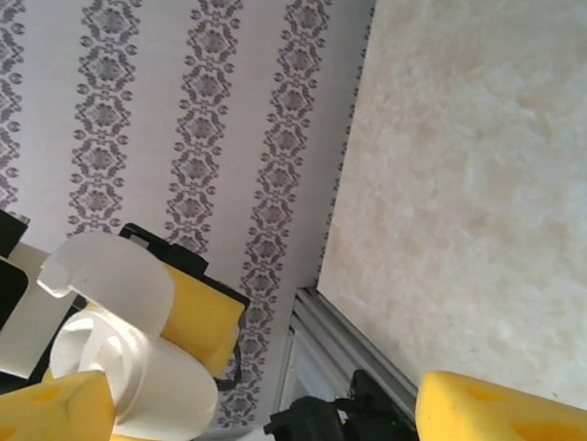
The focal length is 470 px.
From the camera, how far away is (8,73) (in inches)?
21.56

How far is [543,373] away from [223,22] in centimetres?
55.4

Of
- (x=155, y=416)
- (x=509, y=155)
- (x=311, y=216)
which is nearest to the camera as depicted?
(x=155, y=416)

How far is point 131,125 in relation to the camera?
2.045 feet

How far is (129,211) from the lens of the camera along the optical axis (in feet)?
2.151

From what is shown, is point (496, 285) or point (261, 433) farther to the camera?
point (261, 433)

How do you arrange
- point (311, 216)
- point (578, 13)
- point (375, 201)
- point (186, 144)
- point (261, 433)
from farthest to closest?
point (311, 216), point (186, 144), point (375, 201), point (261, 433), point (578, 13)

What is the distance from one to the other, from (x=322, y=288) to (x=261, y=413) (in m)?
0.303

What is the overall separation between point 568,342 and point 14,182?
0.634m

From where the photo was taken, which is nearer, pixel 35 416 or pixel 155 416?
pixel 35 416

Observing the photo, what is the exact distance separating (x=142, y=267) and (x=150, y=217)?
0.580 metres

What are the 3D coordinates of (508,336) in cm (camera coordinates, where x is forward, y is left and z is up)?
(41.2, -18.5, -10.0)

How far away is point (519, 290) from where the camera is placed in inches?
15.98

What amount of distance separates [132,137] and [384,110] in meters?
0.342

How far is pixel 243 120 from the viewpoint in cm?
68.4

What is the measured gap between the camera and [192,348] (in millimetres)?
137

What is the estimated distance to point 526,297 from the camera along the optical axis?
0.400m

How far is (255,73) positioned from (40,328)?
1.820 feet

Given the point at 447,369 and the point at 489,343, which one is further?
the point at 447,369

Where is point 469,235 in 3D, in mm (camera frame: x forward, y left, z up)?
(460, -169, -14)

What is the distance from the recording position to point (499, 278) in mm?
425

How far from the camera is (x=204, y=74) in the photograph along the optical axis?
0.643 metres

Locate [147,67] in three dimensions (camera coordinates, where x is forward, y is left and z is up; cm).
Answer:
(61.1, 19.7, 20.6)
